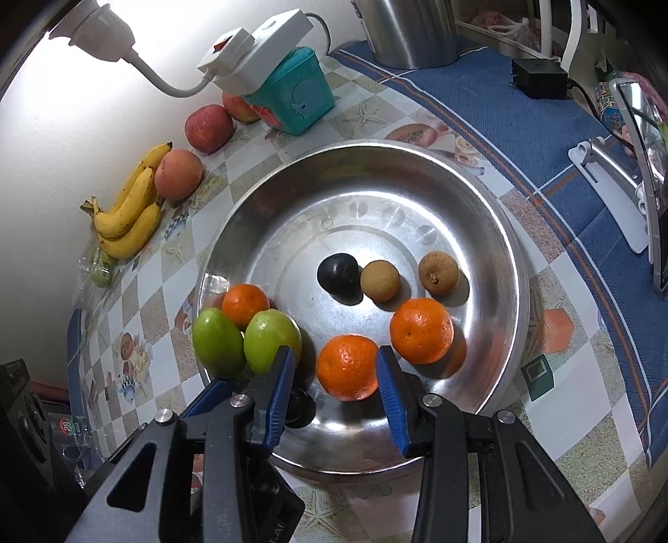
For this image, is the spot at pixel 174,336 less than 600 millimetres away from the camera? Return a boolean.
Answer:
true
What's the depth of the spot at pixel 415,117 in this frame? [mm] Roughly is fine.
Answer:
around 199 millimetres
So is the spot at pixel 220,210 further from the camera than 200 millimetres, would you say? Return a boolean.
Answer:
true
Let me know the depth of the spot at pixel 477,300. [mm] Roughly is fine.
Answer:
around 141 millimetres
What's the length of the vector from the spot at pixel 220,210 to the spot at pixel 174,336? [mm] Roughly is fine.
Answer:
around 149 millimetres
Say the depth of the spot at pixel 265,480. [mm] Roughly is fine.
Answer:
around 76 millimetres
